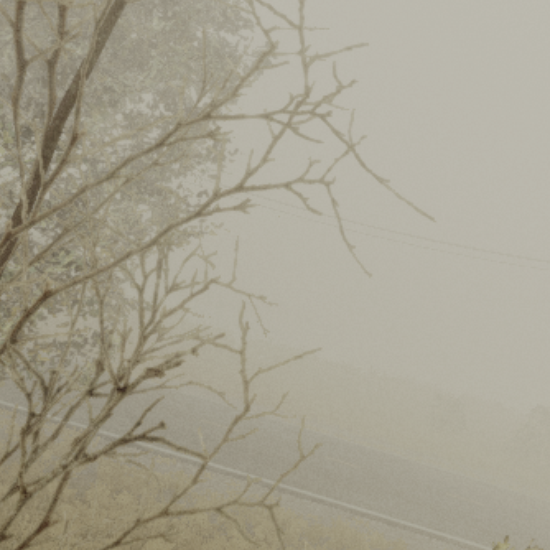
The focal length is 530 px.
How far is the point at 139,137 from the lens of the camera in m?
12.3

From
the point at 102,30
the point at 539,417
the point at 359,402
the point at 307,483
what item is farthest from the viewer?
the point at 359,402

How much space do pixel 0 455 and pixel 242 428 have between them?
349 inches

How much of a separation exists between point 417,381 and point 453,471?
31.1 m

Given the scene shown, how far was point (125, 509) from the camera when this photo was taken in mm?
13611

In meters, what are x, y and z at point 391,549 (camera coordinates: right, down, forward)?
(3.43, 7.98, 14.61)

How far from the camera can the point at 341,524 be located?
14345mm

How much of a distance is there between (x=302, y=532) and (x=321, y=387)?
19071 millimetres

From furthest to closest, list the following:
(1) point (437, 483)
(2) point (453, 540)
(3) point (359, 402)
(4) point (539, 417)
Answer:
(3) point (359, 402) → (4) point (539, 417) → (1) point (437, 483) → (2) point (453, 540)

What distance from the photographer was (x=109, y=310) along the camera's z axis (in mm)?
15018

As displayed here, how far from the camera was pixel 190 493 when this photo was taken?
15559 millimetres

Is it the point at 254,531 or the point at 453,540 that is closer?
the point at 254,531

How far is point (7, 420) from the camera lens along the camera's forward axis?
17772 millimetres

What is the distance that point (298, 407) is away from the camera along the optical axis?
1124 inches

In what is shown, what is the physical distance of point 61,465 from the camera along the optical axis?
3390mm

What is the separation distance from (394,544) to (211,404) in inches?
475

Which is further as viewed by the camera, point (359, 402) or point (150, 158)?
point (359, 402)

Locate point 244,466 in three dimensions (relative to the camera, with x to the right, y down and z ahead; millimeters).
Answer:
(-884, 6531, 17903)

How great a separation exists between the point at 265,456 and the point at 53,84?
681 inches
